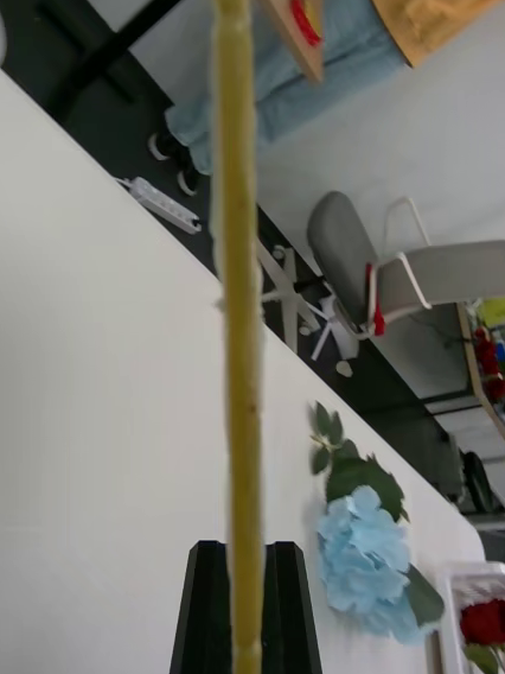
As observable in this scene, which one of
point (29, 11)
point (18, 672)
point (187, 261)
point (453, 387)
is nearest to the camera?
point (18, 672)

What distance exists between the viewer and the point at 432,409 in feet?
12.202

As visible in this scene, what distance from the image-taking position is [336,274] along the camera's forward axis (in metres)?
1.647

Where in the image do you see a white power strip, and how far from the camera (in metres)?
(162,203), 1.626 metres

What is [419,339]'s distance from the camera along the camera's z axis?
117.74 inches

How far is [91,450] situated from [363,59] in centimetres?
159.3

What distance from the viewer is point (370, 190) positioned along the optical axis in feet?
6.957

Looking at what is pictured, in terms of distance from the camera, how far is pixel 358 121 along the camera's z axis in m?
1.870

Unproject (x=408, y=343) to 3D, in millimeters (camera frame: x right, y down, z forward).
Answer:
(1010, 41, 3025)

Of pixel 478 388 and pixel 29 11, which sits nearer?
pixel 29 11

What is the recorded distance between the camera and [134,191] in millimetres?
1539

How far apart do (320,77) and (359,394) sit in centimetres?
206.1

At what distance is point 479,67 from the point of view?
1643 mm

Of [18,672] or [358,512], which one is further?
[358,512]

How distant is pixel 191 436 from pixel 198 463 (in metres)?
0.024

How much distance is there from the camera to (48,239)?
344mm

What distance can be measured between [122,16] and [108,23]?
65mm

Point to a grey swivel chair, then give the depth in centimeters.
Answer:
(435, 268), 177.8 centimeters

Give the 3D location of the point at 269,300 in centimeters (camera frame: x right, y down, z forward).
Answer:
(7.7, -16.5, 210.5)
